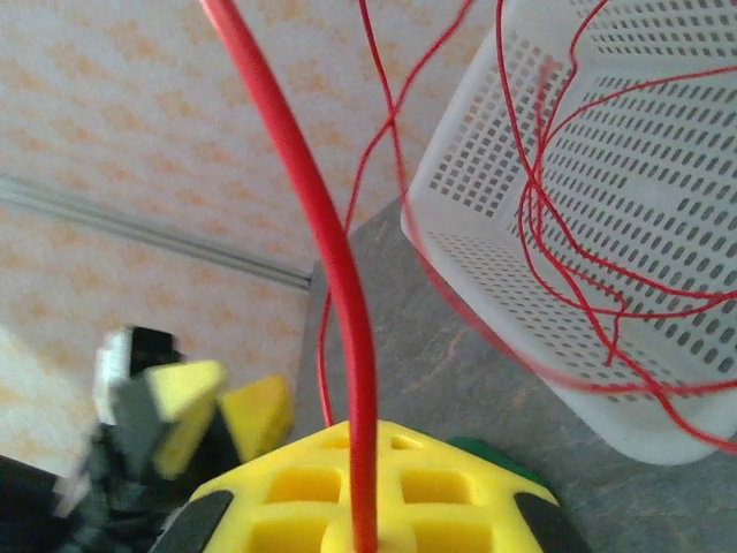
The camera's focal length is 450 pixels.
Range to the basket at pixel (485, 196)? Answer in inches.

Roughly 18.7in.

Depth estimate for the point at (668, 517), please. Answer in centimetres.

The depth is 28.1cm.

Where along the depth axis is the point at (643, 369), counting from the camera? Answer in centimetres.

Maybe 28.0cm.

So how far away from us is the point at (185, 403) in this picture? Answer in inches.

That's 9.4in.

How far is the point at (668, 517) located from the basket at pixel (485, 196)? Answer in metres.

My estimate is 0.313m.

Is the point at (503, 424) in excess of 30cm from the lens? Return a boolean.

true

